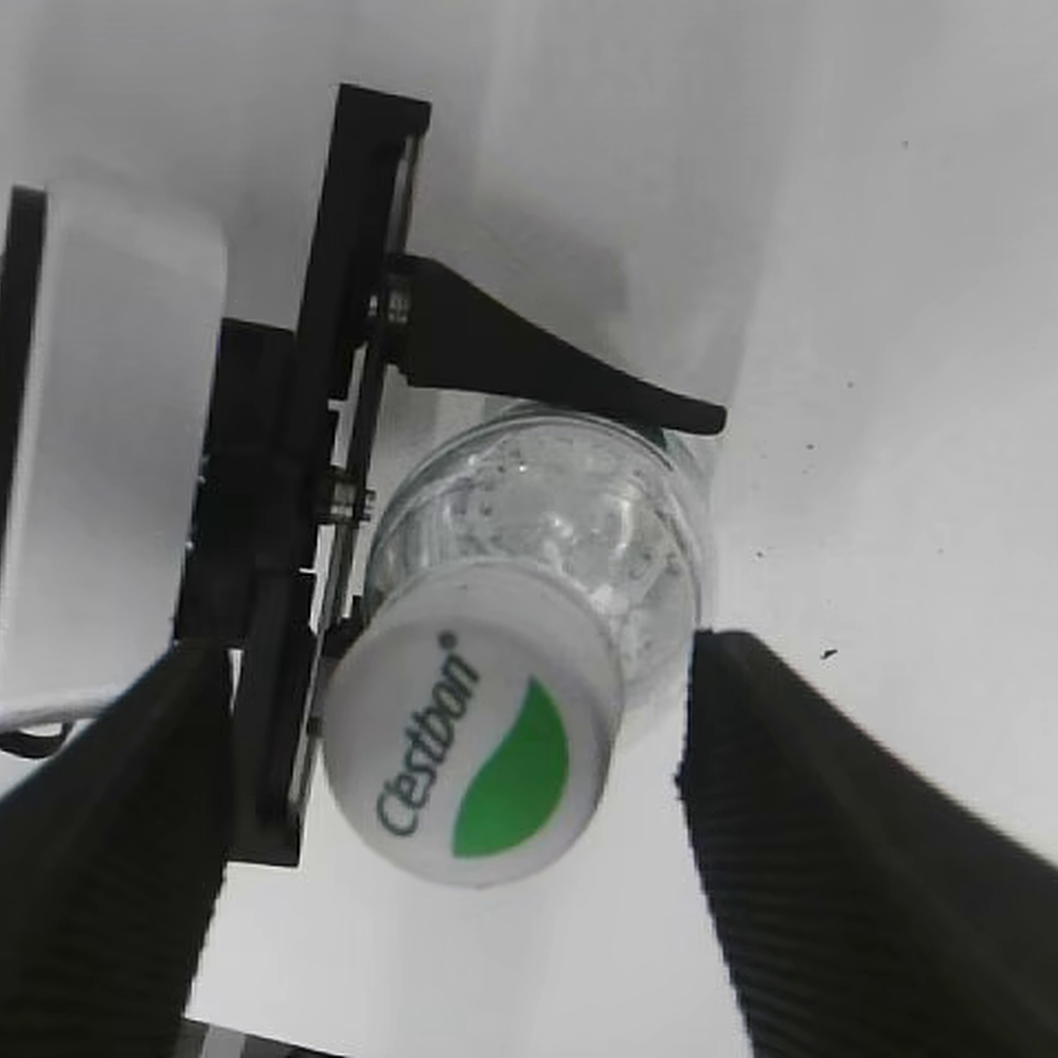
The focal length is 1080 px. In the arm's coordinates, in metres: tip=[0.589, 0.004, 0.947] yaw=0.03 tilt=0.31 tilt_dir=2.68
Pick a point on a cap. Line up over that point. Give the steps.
Cap: pixel (472, 741)
Going straight down, the gripper lands at: (462, 715)
Offset right in the picture ≈ 0.004 m
Offset up in the picture ≈ 0.002 m
Picture right, in the arm's axes = (cos(yaw), sin(yaw)) = (cos(0.03), sin(0.03)) = (1.000, 0.030)
Picture up, in the arm's axes = (-sin(yaw), cos(yaw)) = (-0.030, 1.000)
Move = offset right * picture right + offset up * picture up = 0.004 * (1.000, 0.030) + 0.002 * (-0.030, 1.000) = (0.004, 0.002) m
New position = tip + move = (0.589, 0.004) + (0.004, 0.002) = (0.593, 0.006) m
Length of the move = sqrt(0.004^2 + 0.002^2) = 0.004 m
Lined up already (within 0.02 m)? 0.004 < 0.02, so yes
